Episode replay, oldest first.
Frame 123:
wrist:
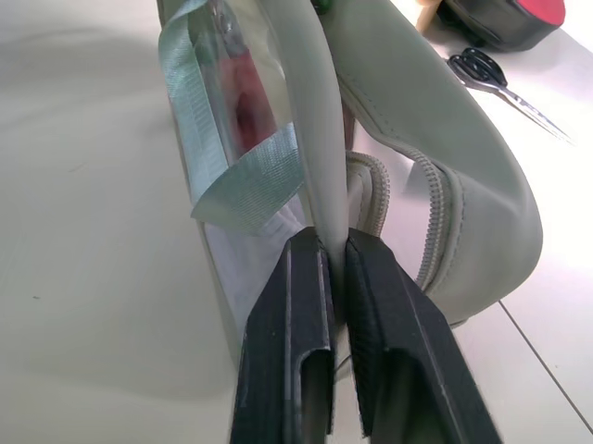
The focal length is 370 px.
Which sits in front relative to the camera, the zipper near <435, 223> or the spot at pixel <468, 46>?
the zipper near <435, 223>
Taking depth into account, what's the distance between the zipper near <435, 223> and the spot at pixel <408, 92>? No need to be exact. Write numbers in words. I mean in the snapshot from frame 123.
five centimetres
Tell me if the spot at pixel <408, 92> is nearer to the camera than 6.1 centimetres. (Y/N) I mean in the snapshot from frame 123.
N
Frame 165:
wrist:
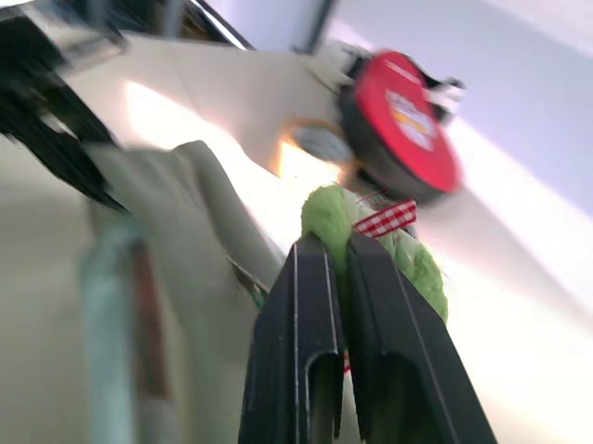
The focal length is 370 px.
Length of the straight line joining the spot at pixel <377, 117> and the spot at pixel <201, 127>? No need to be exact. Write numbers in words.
twenty-two centimetres
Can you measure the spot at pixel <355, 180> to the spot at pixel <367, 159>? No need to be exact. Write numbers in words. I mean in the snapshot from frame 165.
six centimetres
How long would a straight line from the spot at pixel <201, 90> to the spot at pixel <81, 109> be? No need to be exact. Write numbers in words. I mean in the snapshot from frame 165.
thirty-four centimetres
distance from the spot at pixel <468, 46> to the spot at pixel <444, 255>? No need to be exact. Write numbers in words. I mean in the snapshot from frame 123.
forty-four centimetres
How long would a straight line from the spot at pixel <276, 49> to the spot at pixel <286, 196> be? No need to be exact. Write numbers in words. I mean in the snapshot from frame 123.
four centimetres
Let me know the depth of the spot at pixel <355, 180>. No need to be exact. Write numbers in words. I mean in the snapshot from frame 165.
fifty-one centimetres
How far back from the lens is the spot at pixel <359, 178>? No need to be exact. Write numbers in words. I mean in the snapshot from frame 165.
fifty-two centimetres
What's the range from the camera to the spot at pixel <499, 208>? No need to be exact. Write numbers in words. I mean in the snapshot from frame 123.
ten centimetres
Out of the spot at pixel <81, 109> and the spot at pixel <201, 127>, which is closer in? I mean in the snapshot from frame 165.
the spot at pixel <81, 109>
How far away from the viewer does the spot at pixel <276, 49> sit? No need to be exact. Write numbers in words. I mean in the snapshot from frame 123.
ten centimetres
